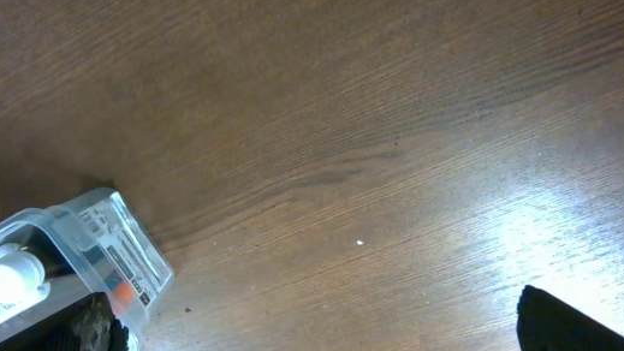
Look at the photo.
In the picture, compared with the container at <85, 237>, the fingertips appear lower.
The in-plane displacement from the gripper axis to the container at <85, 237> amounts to 15.6 centimeters to the left and 8.8 centimeters down.
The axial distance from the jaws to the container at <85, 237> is 16.2 centimeters.
